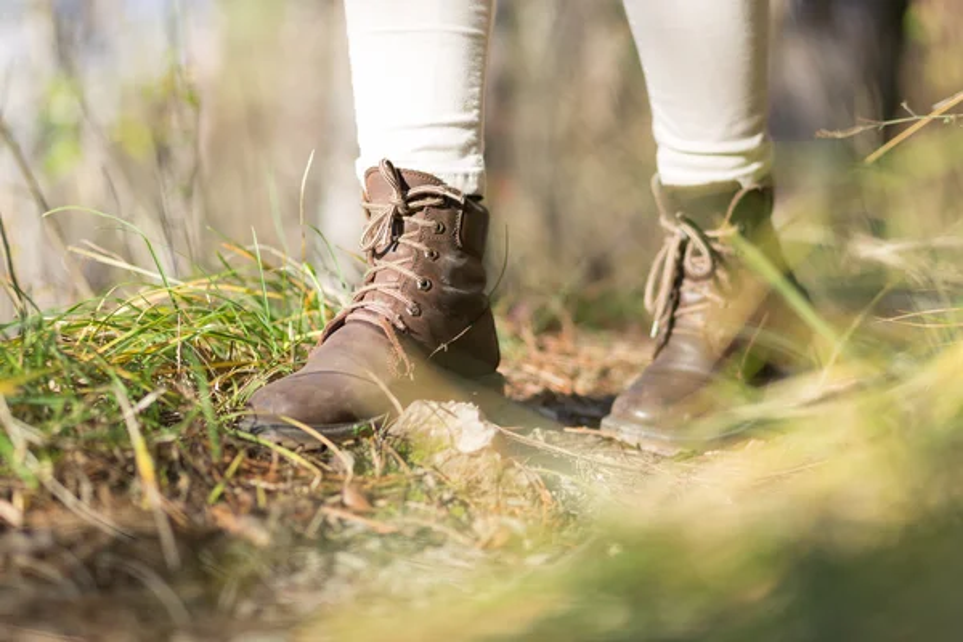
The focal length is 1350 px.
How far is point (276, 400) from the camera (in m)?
1.00
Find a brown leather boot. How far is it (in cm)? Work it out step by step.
Position in the image: (394, 318)
Edges: (313, 443), (471, 199)
Size in pixels = √((471 - 313)² + (443 - 199)²) = 291 px
Physical size ≈ 23.7 cm
Depth = focal length × physical size / size in pixels = 1350 × 23.7 / 291 = 109.9 cm
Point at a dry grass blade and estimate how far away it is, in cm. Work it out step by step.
Position in the image: (148, 474)
Edges: (119, 384), (174, 568)
Size in pixels = √((174 - 119)² + (568 - 384)²) = 192 px
Physical size ≈ 11.7 cm
Depth = focal length × physical size / size in pixels = 1350 × 11.7 / 192 = 82.3 cm
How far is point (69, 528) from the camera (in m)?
0.82
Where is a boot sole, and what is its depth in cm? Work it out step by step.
Position in the image: (369, 424)
Edges: (241, 430), (504, 386)
Size in pixels = √((504 - 241)² + (430 - 386)²) = 267 px
Physical size ≈ 20.1 cm
Depth = focal length × physical size / size in pixels = 1350 × 20.1 / 267 = 101.6 cm
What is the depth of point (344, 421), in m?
1.02
